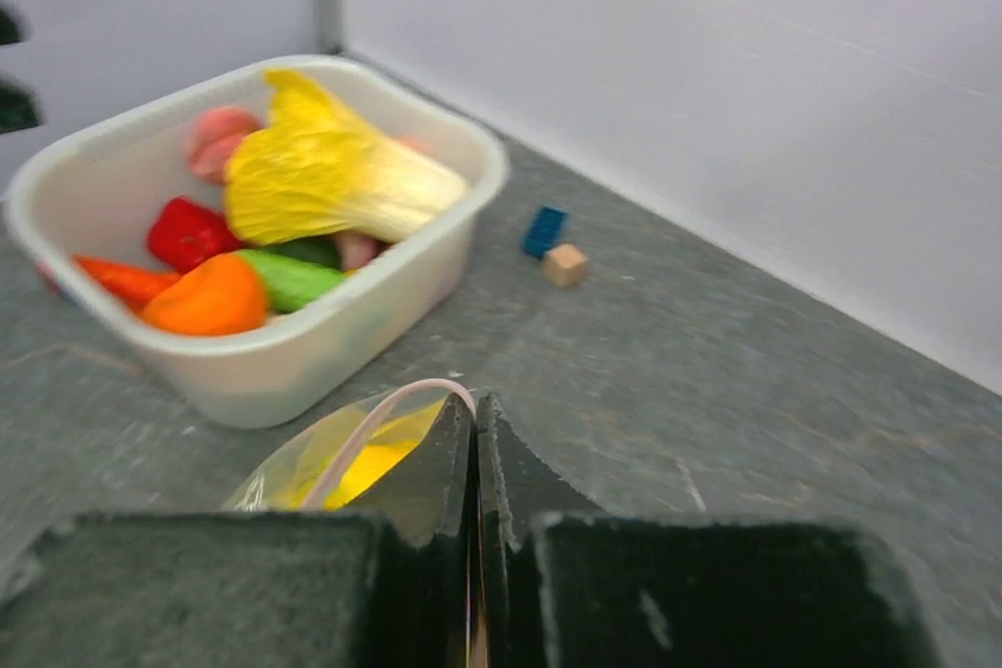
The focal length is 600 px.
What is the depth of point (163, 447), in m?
0.475
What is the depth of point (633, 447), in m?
0.519
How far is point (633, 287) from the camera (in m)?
0.644
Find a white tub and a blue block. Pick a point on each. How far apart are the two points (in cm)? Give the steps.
White tub: at (92, 188), depth: about 48.2 cm
Blue block: at (543, 235), depth: about 65.1 cm
Offset in the image plane: about 38.1 cm
Depth offset = 65.1 - 48.2 = 16.9 cm
Total distance = sqrt(offset in the image plane^2 + depth offset^2) = sqrt(38.1^2 + 16.9^2) = 41.7 cm
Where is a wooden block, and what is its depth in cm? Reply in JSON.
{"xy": [564, 265], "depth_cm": 61.3}
